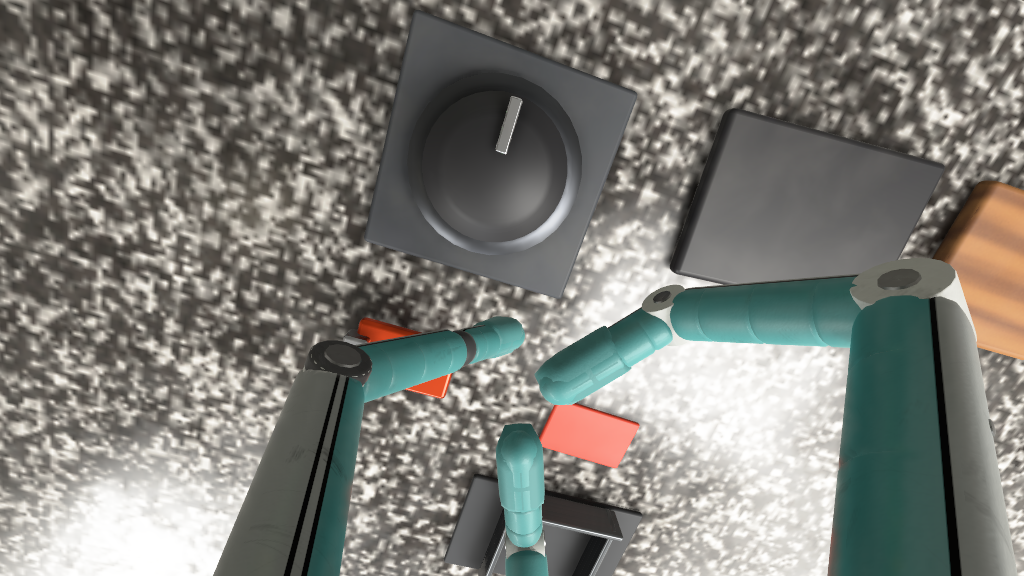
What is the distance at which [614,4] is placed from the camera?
8.60 inches

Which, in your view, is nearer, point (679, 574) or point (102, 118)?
point (102, 118)

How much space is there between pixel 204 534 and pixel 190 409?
0.11 metres

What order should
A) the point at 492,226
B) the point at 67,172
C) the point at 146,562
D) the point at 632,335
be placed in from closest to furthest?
the point at 632,335
the point at 492,226
the point at 67,172
the point at 146,562

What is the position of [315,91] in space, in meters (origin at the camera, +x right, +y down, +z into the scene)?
(-0.110, -0.110, 0.226)

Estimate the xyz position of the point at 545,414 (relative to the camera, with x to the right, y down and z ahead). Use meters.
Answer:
(0.024, 0.092, 0.294)

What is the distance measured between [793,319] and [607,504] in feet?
0.94

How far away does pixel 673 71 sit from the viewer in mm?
229

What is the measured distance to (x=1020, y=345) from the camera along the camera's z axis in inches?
10.90

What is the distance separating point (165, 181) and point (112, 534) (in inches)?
11.19

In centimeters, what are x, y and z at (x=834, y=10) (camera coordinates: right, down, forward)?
(17.8, -15.3, 22.3)

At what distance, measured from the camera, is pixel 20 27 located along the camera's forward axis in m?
0.21

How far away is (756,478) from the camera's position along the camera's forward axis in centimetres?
31.8

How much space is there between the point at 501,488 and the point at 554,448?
0.592ft

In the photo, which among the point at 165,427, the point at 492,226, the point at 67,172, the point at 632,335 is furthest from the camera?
the point at 165,427

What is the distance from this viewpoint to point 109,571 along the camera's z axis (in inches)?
12.72

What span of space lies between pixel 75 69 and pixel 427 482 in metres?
0.33

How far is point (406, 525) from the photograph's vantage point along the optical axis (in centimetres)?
32.0

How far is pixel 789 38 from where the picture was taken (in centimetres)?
22.6

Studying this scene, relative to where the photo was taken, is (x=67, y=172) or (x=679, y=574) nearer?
(x=67, y=172)

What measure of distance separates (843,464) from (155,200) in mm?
326

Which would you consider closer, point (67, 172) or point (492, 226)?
point (492, 226)

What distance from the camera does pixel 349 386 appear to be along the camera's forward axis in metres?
0.09
